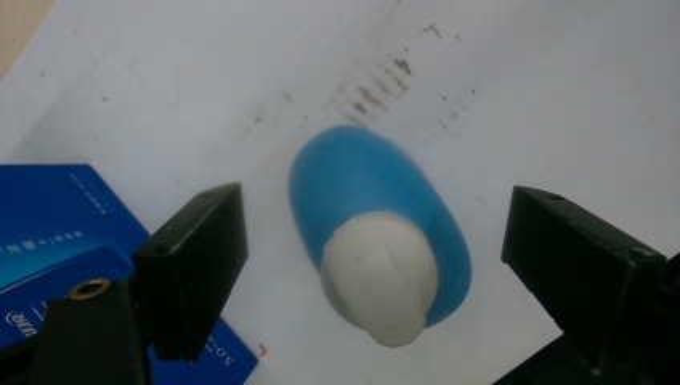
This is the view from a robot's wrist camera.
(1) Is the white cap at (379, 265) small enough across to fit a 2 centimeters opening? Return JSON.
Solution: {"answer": false}
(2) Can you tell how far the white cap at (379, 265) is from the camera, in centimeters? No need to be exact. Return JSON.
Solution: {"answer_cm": 9}
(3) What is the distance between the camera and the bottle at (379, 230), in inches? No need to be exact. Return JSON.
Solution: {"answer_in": 4}
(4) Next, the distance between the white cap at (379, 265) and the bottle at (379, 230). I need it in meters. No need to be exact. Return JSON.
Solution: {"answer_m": 0.01}
